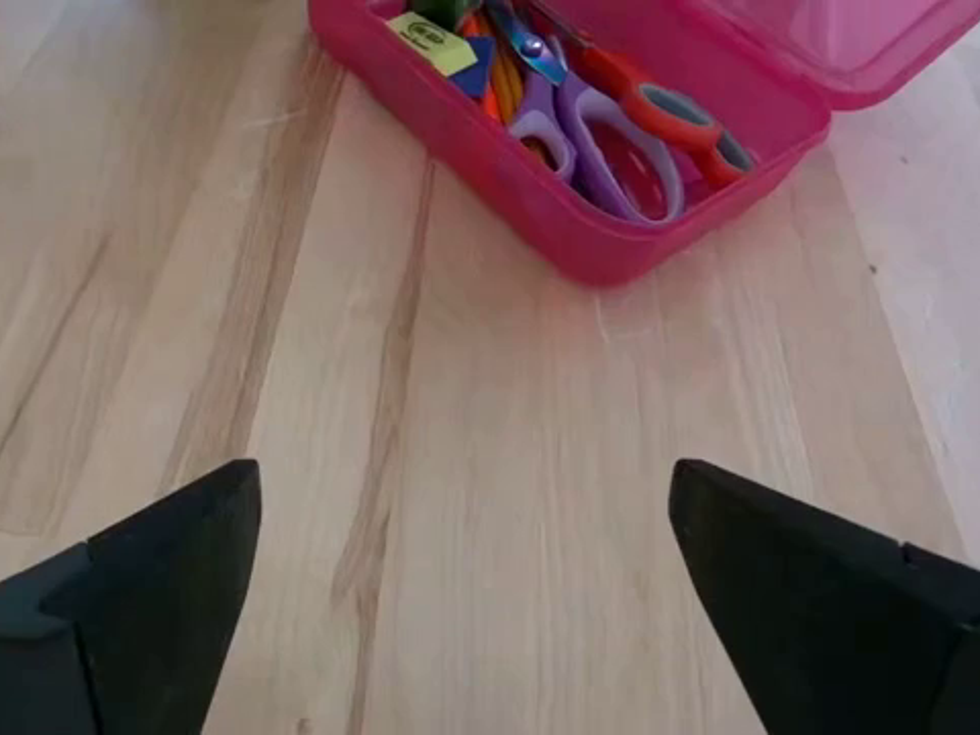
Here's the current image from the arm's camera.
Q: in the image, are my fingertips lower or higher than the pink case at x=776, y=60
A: lower
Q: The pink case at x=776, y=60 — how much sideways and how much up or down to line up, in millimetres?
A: 151 millimetres right; 81 millimetres up
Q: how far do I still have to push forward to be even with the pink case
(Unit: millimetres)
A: 214 millimetres
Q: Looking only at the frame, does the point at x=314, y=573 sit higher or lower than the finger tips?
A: lower
